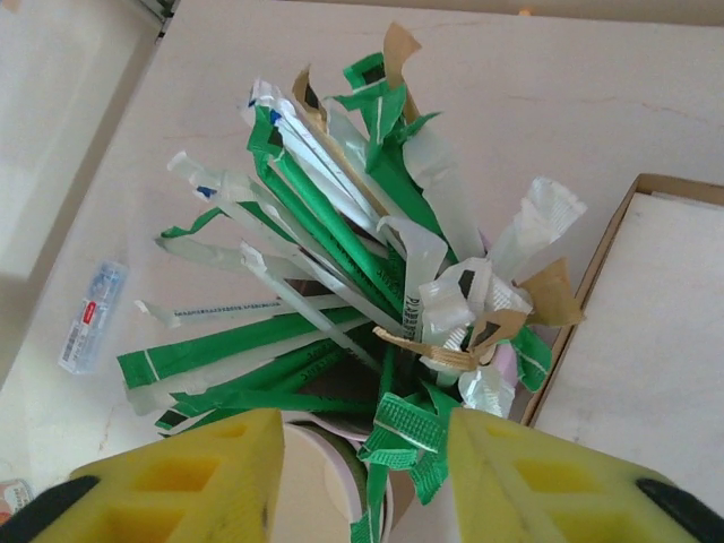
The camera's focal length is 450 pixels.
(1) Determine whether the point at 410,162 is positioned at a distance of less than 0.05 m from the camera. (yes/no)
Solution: no
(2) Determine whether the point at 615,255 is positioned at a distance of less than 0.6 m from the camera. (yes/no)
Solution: yes
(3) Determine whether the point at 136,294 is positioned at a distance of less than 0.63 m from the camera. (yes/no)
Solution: yes
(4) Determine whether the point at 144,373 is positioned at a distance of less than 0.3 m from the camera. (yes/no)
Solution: yes
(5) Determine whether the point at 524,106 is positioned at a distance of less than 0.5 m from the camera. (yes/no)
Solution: yes
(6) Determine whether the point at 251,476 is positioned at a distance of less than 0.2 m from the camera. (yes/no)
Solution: yes
